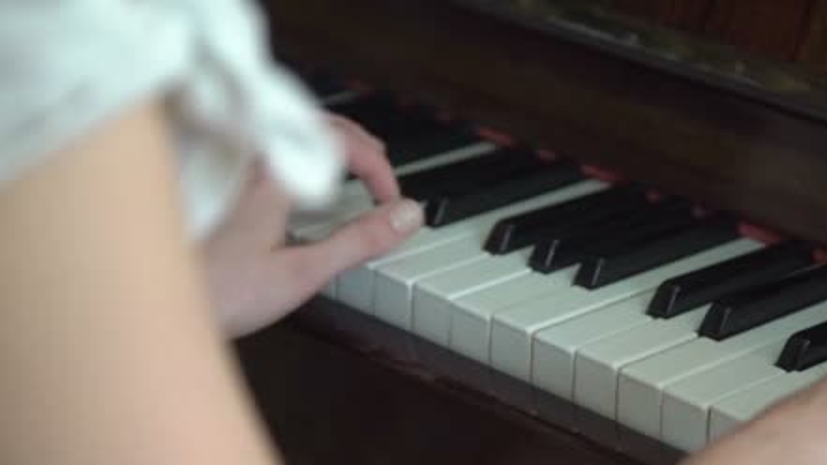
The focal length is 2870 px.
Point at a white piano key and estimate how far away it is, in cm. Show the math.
Position in the image: (449, 235)
Endpoints: (338, 289), (602, 182)
Apparent size = √((602 - 338)² + (289 - 182)²) = 285 px
Actual size ≈ 11.8 cm
Distance = focal length · actual size / apparent size = 2870 · 11.8 / 285 = 118.8 cm
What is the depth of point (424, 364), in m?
1.14
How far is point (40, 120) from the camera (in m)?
0.74
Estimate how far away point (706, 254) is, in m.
1.19
